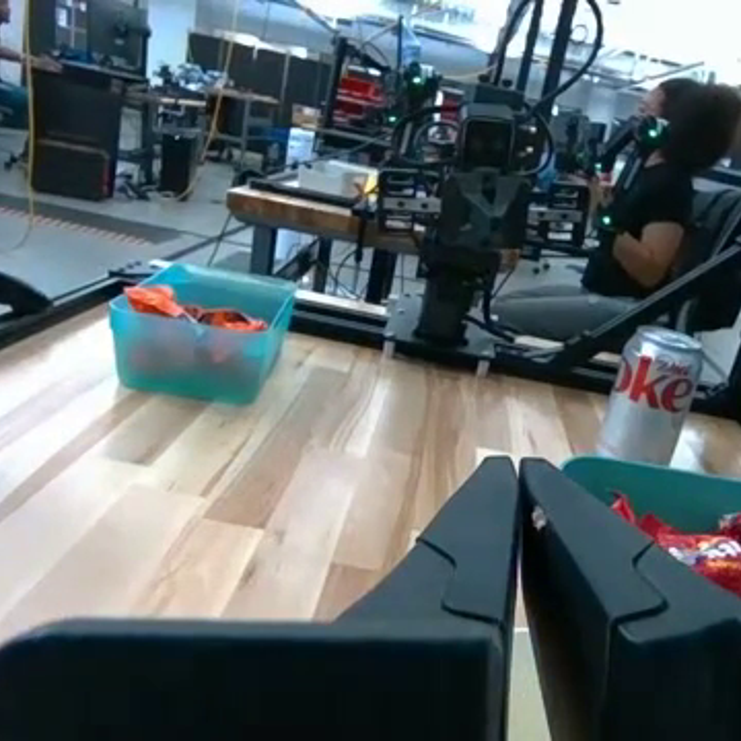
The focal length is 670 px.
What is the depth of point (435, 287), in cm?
74.8
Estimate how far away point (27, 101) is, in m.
4.724
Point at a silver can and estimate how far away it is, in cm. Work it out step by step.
Pixel: (659, 367)
Endpoints: (613, 385), (688, 408)
Span in the image = √((688 − 613)² + (408 − 385)²) = 78 px
Physical span ≈ 6.4 cm
Distance from the camera = focal length × physical span / span in the image = 670 × 6.4 / 78 = 55.0 cm
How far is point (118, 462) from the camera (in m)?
0.438
